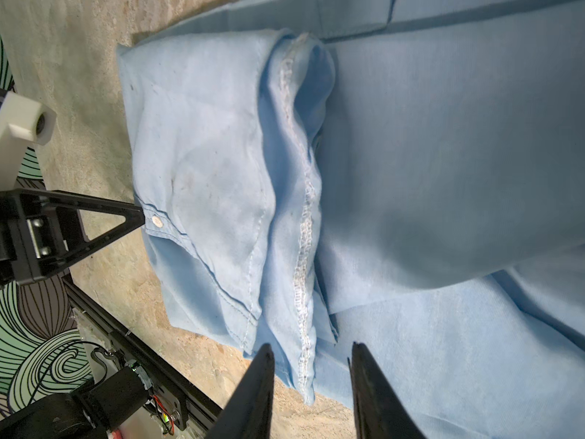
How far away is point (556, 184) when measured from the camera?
0.089 metres

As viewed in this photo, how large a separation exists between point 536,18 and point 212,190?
0.152 metres

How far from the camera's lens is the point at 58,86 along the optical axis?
12.98 inches

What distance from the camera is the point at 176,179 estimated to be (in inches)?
6.46

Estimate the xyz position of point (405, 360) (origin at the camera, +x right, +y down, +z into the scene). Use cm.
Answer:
(6.5, 7.5, 13.7)

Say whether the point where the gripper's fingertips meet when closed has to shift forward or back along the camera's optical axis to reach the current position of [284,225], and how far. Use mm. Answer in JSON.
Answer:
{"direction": "forward", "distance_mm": 24}

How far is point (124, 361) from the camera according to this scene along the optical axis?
0.442 m

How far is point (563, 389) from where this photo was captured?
0.097 m

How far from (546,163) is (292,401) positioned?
0.249 meters

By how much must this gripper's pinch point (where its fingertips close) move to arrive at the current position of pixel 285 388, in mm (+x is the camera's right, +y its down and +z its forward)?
(-12, 97, 136)

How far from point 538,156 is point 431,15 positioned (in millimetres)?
68

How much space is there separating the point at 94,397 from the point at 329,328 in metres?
0.394

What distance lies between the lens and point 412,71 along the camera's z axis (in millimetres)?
100

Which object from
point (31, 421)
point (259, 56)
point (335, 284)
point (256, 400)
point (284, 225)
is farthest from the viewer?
point (31, 421)

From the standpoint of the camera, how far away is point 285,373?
6.59 inches

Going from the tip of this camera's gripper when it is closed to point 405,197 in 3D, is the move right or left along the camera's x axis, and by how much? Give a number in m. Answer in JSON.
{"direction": "right", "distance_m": 0.048}

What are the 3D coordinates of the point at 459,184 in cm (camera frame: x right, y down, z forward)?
(7.3, -1.4, 10.3)

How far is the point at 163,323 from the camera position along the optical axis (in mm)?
348

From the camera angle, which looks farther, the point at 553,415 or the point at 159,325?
the point at 159,325

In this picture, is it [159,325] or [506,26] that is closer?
[506,26]

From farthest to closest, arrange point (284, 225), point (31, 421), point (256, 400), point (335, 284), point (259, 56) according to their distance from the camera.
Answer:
point (31, 421)
point (335, 284)
point (284, 225)
point (259, 56)
point (256, 400)

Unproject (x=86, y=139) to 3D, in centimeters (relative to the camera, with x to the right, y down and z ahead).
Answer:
(-25.5, -9.4, 32.6)

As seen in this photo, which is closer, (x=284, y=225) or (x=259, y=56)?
(x=259, y=56)

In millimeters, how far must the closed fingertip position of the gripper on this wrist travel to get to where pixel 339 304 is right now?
59

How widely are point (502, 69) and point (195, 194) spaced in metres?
0.156

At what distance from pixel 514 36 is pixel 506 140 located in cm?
3.5

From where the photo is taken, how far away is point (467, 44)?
0.091 m
